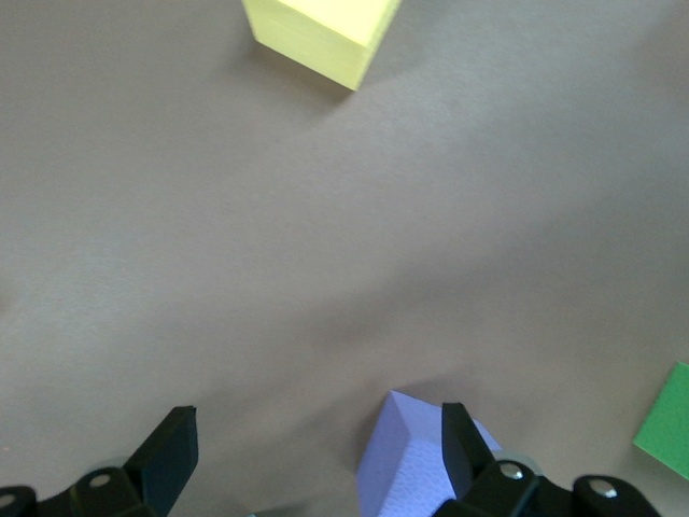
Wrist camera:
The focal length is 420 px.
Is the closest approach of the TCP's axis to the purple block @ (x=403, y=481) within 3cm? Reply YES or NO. NO
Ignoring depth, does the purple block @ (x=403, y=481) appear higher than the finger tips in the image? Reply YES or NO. NO
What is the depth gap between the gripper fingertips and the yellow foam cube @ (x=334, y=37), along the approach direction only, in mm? approximately 40mm
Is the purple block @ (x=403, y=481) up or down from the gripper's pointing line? down
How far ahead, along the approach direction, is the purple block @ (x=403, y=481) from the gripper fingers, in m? approximately 0.033m
